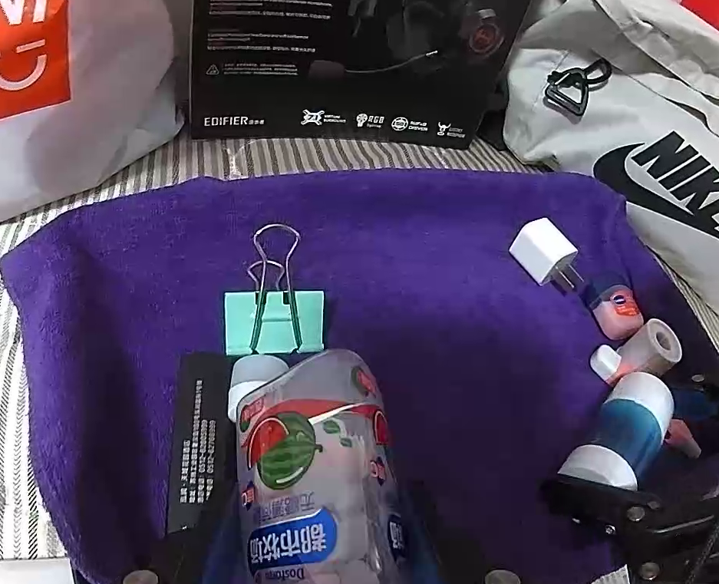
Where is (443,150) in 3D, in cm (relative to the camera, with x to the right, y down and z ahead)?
(6.5, -11.2, 35.2)

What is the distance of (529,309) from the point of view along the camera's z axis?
0.816 feet

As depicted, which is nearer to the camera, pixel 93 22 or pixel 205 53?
pixel 93 22

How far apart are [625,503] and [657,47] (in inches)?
11.89

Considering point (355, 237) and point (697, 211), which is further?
point (697, 211)

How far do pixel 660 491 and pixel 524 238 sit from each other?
158 millimetres

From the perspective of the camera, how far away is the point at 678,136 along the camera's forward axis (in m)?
0.274

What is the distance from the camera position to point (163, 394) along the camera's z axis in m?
0.171

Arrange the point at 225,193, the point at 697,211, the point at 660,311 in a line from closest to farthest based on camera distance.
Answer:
the point at 225,193 < the point at 660,311 < the point at 697,211

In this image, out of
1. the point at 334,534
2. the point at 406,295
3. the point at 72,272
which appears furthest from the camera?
the point at 406,295

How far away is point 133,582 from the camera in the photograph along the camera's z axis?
0.065m

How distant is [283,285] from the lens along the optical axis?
0.719ft

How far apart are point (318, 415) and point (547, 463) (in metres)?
0.141

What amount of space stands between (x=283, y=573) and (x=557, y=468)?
15.3 centimetres

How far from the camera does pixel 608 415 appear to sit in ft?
0.611

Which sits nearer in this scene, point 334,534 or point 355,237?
point 334,534

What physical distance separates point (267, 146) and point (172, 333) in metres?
0.165

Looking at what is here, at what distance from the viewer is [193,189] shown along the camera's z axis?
0.205 meters

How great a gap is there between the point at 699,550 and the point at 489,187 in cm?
21.6

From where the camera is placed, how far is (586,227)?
292 mm

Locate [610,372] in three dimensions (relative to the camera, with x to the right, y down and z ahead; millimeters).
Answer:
(135, 38, 224)

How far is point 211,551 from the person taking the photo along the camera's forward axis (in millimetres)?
77

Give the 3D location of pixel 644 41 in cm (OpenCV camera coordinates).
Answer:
(19.7, -18.2, 24.9)
